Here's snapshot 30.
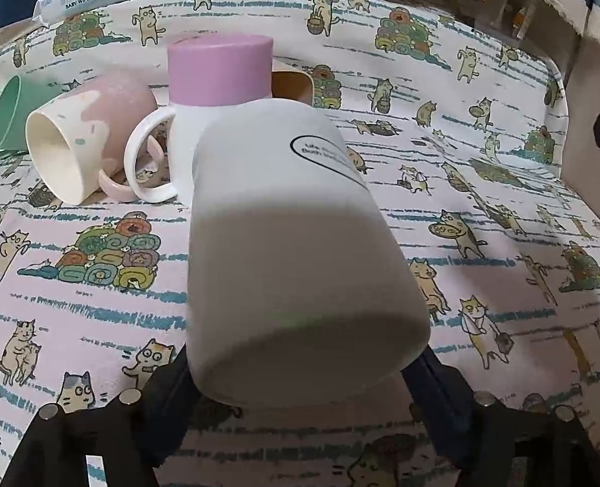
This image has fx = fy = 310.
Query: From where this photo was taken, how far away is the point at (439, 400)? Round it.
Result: Roughly 0.07 meters.
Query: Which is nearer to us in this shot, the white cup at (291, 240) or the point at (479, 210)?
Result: The white cup at (291, 240).
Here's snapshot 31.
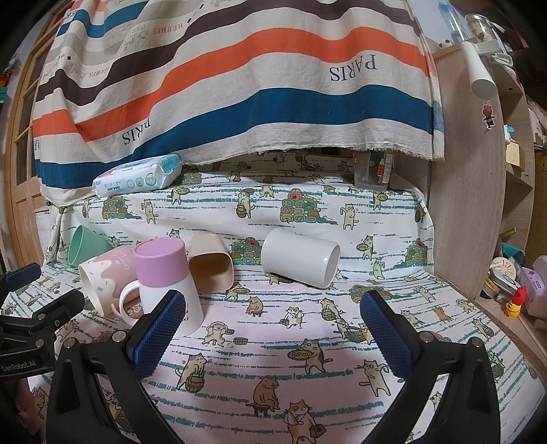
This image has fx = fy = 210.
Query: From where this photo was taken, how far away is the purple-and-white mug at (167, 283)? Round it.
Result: Roughly 0.20 meters.
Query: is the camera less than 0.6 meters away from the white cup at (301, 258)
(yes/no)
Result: Yes.
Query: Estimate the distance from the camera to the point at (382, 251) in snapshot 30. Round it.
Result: Roughly 0.08 meters.
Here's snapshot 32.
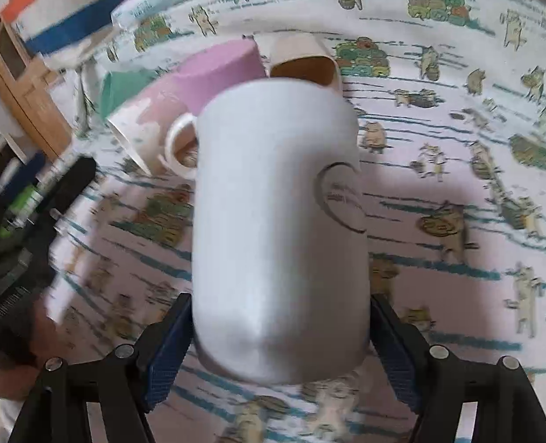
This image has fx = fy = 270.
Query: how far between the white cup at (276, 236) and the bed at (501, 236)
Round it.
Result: Roughly 0.17 meters.
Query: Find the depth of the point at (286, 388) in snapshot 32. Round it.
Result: Roughly 0.13 meters.
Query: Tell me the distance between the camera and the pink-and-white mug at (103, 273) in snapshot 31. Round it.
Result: Roughly 0.20 meters.
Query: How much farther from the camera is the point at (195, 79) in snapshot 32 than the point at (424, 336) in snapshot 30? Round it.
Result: 0.08 meters.
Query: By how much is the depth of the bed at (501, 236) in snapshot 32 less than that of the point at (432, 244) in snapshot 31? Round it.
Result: 0.23 meters.
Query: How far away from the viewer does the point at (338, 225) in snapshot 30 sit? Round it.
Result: Roughly 0.08 meters.
